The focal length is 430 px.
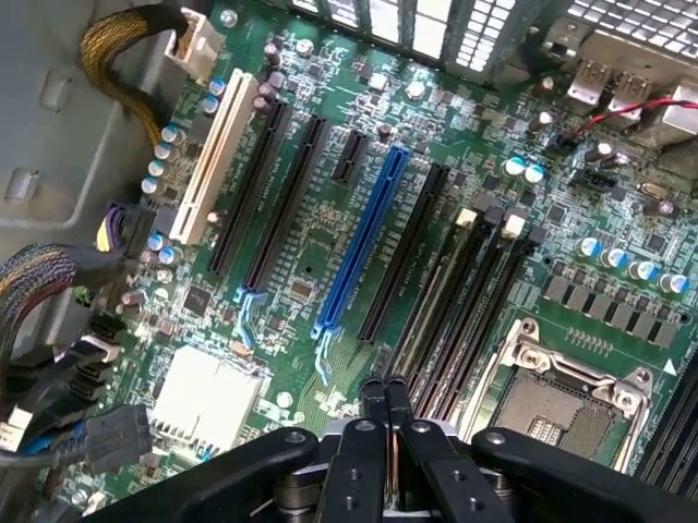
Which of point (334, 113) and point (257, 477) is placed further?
point (334, 113)

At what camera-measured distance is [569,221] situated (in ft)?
0.648

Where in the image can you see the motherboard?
(327, 229)

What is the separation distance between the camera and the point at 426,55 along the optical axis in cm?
19.6

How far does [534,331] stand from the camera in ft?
0.657

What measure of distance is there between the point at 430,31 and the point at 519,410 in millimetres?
173

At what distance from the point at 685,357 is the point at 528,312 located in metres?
0.073

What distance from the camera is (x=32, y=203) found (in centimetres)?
16.9

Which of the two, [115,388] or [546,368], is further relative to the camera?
[115,388]

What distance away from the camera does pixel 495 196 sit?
20.1cm

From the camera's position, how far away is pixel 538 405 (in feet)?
0.655

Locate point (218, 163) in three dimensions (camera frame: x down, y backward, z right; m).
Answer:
(-0.048, -0.202, -0.061)

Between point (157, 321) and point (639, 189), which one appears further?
point (157, 321)

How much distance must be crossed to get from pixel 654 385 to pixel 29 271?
260 millimetres

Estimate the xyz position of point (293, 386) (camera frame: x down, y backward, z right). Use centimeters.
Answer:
(6.0, -21.6, -2.7)

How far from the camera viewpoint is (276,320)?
21.4 cm

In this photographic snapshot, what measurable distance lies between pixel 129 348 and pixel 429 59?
208mm

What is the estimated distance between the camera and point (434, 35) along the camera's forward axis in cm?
17.7
